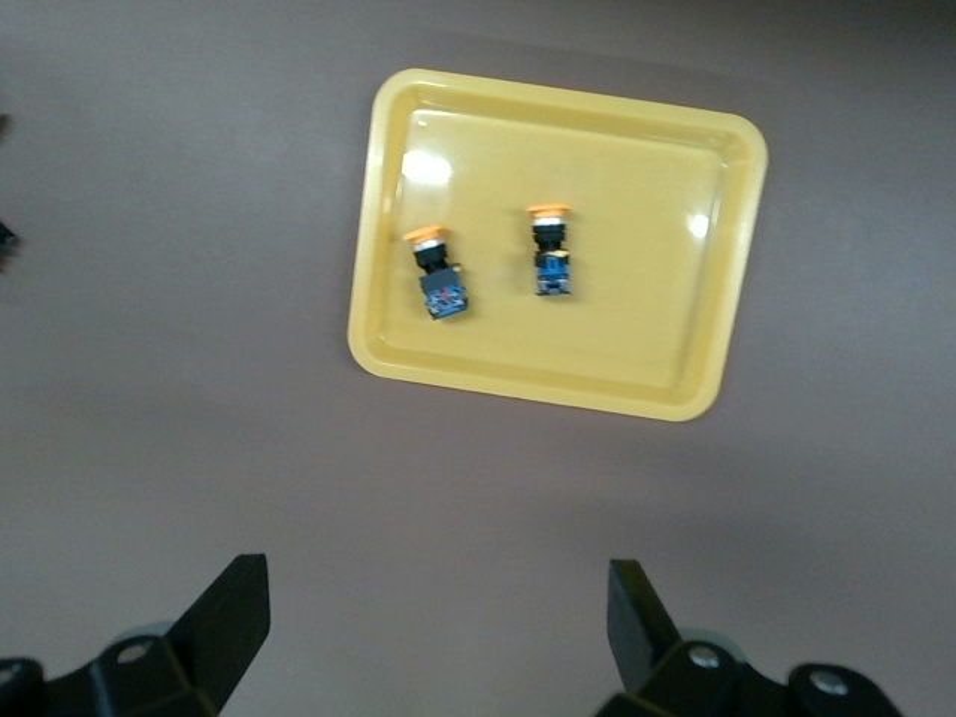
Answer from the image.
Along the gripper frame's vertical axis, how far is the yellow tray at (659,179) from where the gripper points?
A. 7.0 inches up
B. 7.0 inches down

A. 7.0 inches up

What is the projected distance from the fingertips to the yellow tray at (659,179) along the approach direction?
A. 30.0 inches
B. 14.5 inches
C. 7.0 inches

B. 14.5 inches

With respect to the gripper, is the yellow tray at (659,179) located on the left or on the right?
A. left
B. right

B. right

